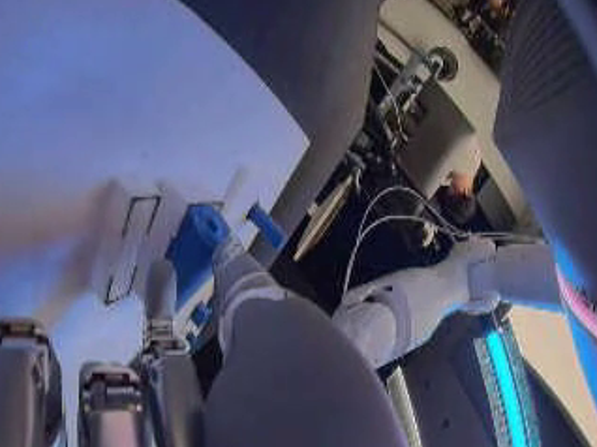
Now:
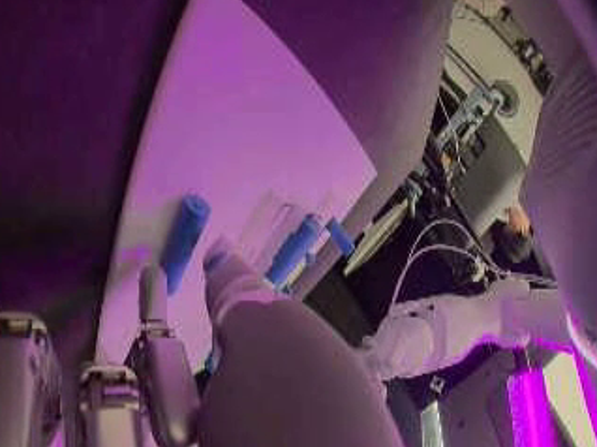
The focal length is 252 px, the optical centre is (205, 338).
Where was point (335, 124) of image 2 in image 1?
[215, 55]
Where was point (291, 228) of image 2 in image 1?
[173, 232]
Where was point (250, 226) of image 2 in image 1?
[97, 246]
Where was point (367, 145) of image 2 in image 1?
[288, 100]
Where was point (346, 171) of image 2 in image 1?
[261, 138]
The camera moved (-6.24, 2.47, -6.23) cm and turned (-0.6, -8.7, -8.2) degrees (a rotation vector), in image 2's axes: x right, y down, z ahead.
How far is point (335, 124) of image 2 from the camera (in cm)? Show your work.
Same point in image 1: (215, 55)
Lens distortion: too large to triangulate
Estimated depth ≈ 14.5 cm
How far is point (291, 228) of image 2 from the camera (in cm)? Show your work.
Same point in image 1: (173, 232)
Lens distortion: too large to triangulate
Estimated depth ≈ 19.5 cm
